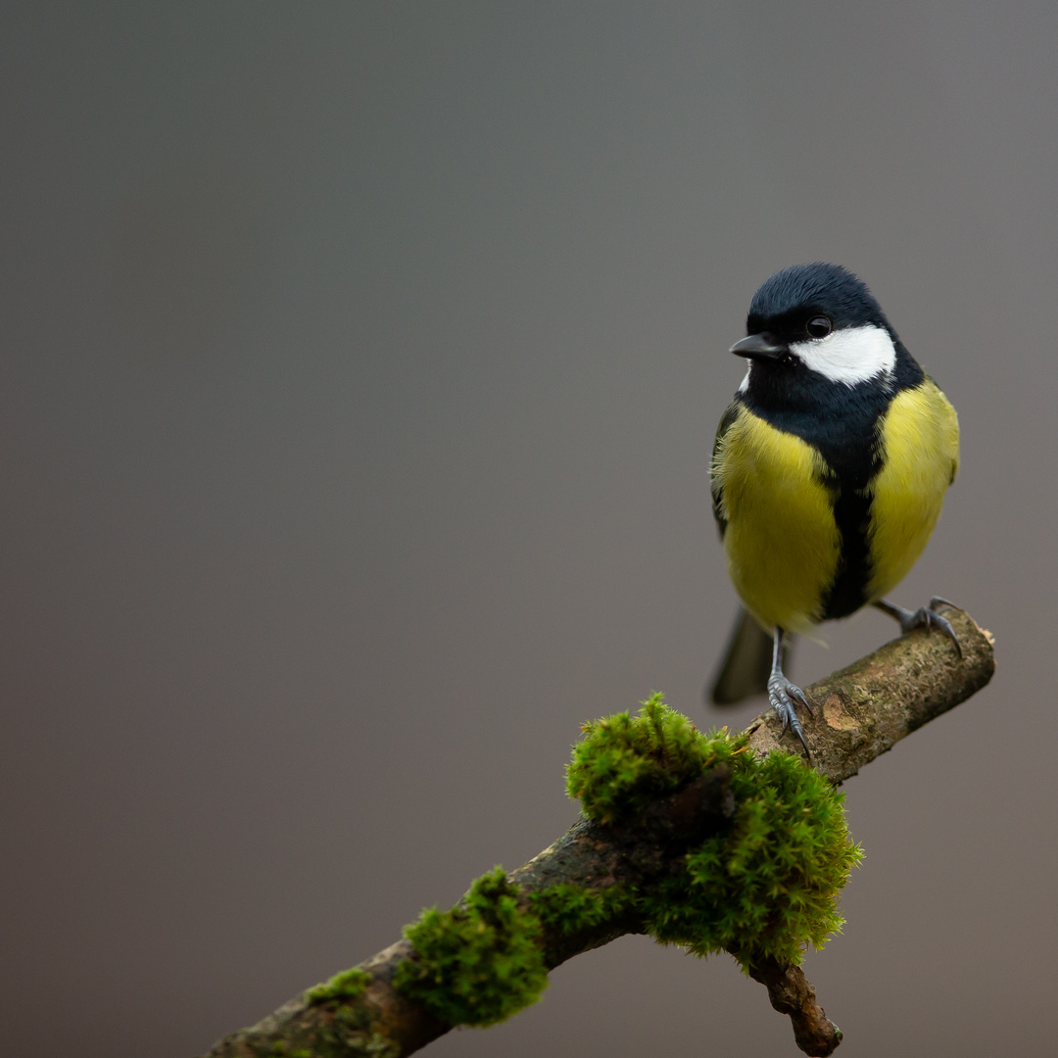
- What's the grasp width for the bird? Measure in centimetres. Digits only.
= 5.4
